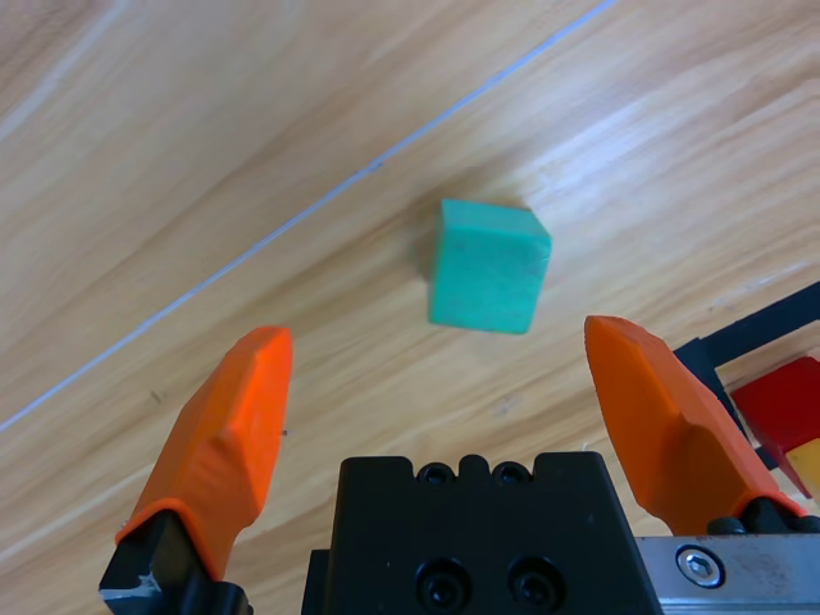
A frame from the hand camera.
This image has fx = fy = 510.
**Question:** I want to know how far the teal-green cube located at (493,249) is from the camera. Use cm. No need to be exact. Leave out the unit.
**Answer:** 18

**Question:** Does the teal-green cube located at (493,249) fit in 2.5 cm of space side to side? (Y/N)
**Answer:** N

